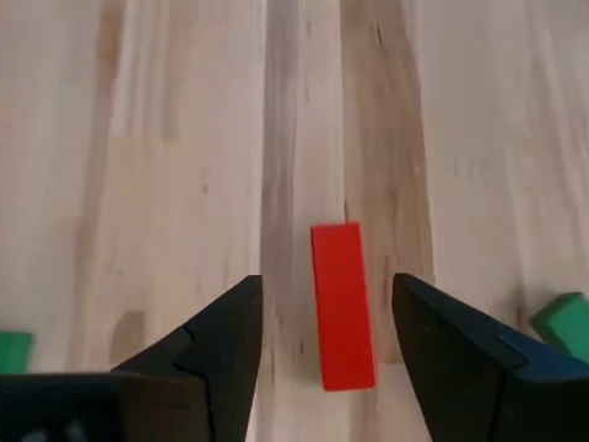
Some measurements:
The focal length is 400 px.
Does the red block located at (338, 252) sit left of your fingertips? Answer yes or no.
No.
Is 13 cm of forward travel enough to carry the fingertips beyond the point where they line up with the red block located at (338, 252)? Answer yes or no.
Yes.
